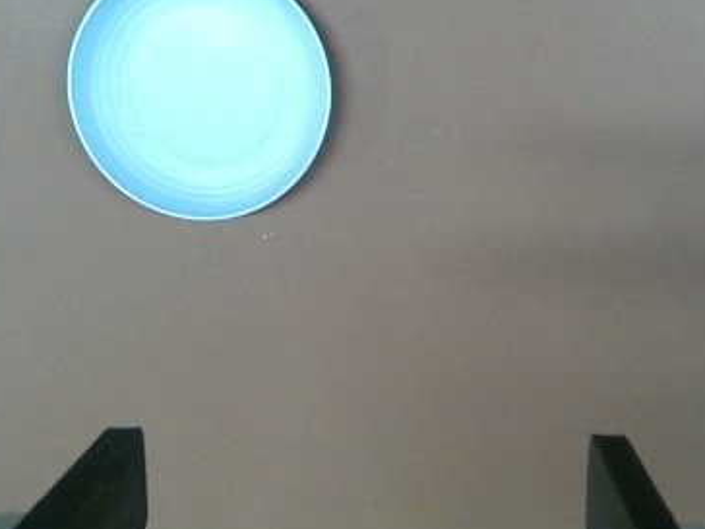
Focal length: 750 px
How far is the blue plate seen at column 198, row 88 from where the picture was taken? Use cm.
58.4 cm.
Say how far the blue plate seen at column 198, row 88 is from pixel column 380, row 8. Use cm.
15.4 cm.
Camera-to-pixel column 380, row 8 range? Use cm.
56.2 cm.
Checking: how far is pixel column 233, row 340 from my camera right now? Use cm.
65.1 cm.
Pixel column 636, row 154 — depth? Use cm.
58.2 cm.
